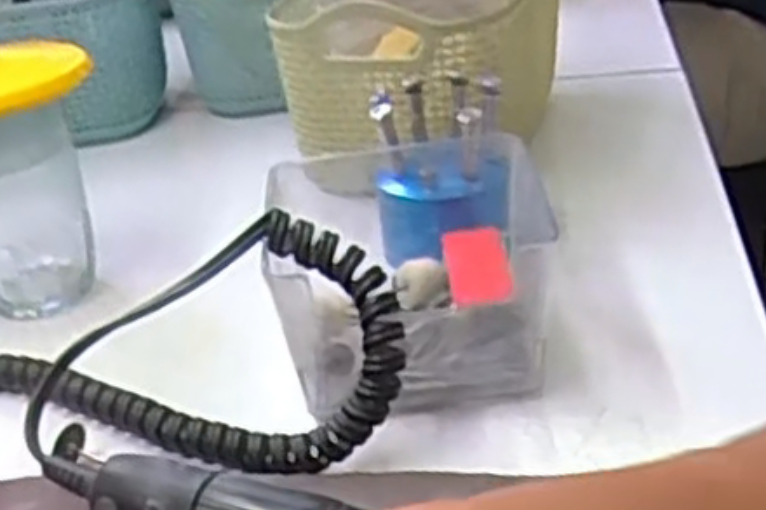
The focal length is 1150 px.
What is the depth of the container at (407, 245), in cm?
42.6
